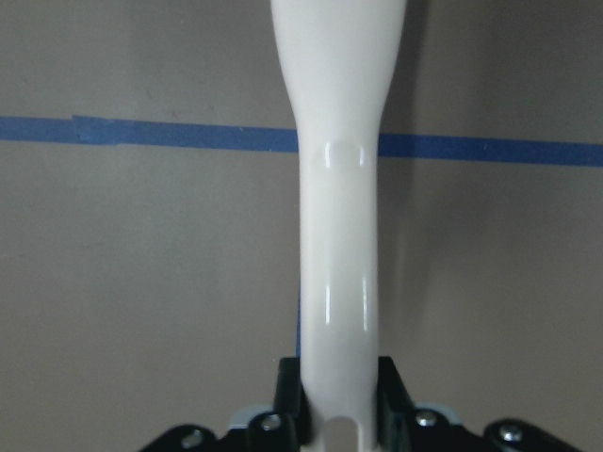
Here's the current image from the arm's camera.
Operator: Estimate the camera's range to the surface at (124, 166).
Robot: 187 millimetres.
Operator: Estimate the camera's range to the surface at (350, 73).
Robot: 129 millimetres.
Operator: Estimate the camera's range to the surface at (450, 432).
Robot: 109 millimetres.
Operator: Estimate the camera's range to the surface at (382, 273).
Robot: 207 millimetres.
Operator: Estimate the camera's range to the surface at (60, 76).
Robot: 173 millimetres.
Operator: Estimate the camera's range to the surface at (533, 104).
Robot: 182 millimetres.
